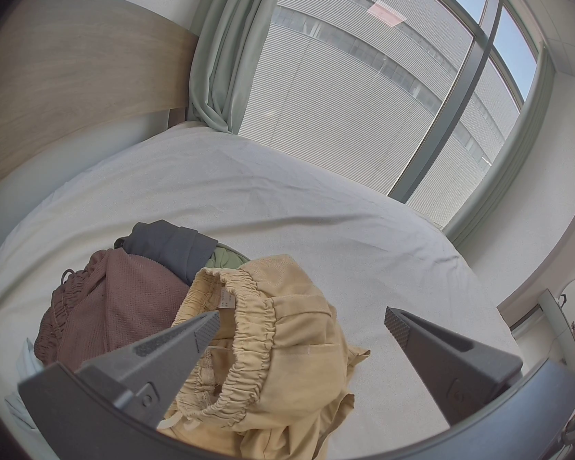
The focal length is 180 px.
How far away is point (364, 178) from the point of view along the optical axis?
1250mm

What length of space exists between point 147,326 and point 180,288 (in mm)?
64

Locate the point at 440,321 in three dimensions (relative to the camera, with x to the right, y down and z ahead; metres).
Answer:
(0.432, 0.268, 0.368)

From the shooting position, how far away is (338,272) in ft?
1.291

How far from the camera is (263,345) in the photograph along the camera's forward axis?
0.352ft

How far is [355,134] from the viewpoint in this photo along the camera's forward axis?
1.046 m

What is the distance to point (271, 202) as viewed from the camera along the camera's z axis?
1.669 feet

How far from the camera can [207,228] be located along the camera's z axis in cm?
34.5

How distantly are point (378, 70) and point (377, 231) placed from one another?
40.54 inches

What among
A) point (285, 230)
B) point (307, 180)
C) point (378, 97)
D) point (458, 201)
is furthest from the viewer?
point (458, 201)

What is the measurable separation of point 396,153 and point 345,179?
512 mm

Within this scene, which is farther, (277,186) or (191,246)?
(277,186)

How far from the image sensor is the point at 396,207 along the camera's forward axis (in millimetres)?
1054

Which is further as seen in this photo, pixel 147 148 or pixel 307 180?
pixel 307 180

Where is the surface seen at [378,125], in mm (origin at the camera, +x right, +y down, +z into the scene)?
(611, -708, 999)

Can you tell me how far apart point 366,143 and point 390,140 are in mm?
188

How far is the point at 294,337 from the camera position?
0.119 metres

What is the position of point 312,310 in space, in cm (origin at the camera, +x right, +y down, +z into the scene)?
(2.0, 6.6, 13.7)

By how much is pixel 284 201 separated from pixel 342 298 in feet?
1.072

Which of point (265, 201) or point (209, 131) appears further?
point (209, 131)

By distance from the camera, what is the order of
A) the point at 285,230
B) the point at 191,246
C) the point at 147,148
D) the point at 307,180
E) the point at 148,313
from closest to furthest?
1. the point at 148,313
2. the point at 191,246
3. the point at 285,230
4. the point at 147,148
5. the point at 307,180

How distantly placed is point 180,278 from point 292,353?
6.99 inches

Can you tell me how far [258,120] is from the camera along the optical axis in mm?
973
